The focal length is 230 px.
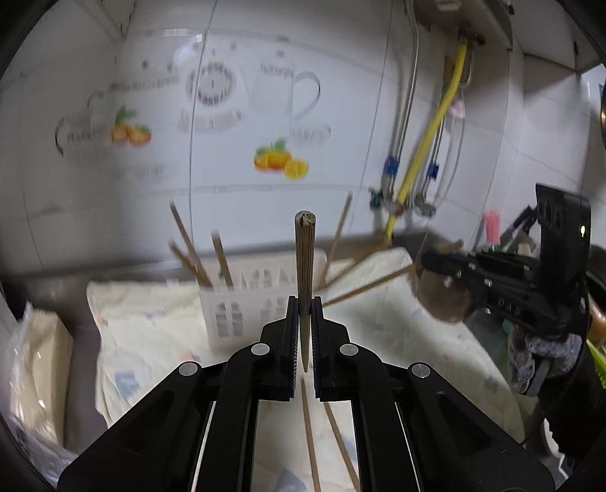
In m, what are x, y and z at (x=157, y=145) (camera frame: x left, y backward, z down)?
(0.206, -0.256, -0.138)

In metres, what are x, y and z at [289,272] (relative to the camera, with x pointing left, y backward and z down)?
(0.025, -0.368, 0.044)

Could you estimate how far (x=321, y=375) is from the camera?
0.070 meters

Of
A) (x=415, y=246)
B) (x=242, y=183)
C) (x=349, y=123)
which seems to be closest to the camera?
(x=242, y=183)

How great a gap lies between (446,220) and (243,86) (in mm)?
630

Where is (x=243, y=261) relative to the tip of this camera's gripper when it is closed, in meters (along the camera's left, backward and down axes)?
(0.088, -0.196, -0.011)

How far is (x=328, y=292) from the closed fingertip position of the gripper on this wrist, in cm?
37.4

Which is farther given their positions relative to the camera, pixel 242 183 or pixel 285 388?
pixel 242 183

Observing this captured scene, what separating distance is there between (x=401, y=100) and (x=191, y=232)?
491 mm

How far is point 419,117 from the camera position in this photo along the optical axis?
44.2cm

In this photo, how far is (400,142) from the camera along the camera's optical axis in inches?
16.04

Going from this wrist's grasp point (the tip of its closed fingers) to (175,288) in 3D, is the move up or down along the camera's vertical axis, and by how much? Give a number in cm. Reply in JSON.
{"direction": "down", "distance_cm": 3.5}

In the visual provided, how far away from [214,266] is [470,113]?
0.717 m

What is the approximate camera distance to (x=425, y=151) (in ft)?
1.423

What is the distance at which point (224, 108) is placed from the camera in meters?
0.277

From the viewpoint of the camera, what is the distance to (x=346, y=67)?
1.039ft

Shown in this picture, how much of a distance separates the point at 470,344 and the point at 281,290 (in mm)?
446

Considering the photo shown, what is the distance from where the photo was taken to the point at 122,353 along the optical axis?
25.3 centimetres

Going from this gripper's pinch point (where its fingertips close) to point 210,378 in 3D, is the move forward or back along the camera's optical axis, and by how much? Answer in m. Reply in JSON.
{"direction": "back", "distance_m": 0.062}

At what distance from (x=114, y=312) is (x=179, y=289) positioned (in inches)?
5.33

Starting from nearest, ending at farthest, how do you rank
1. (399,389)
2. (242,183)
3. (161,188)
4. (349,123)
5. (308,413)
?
(399,389) → (308,413) → (161,188) → (242,183) → (349,123)

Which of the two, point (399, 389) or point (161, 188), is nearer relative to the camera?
point (399, 389)

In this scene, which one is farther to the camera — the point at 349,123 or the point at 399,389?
the point at 349,123

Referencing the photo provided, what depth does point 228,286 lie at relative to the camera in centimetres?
26.6

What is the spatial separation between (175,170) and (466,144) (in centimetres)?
69.0

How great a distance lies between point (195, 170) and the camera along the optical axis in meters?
0.303

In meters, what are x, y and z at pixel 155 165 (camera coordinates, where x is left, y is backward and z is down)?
(0.214, -0.268, -0.113)
